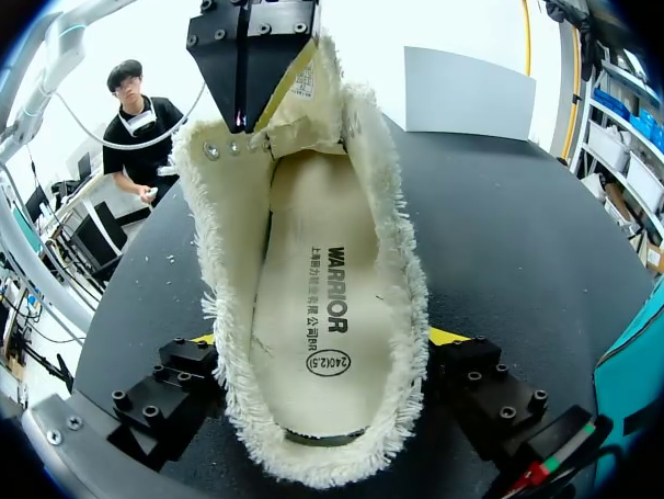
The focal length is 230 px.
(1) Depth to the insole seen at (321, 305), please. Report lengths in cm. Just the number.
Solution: 10.1
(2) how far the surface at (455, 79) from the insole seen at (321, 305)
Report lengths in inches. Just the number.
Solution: 14.6
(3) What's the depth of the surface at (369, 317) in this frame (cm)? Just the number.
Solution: 9.3
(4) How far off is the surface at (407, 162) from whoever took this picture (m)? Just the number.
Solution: 0.240
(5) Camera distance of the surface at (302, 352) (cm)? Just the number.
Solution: 8.6
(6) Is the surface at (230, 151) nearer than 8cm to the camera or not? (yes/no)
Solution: No.
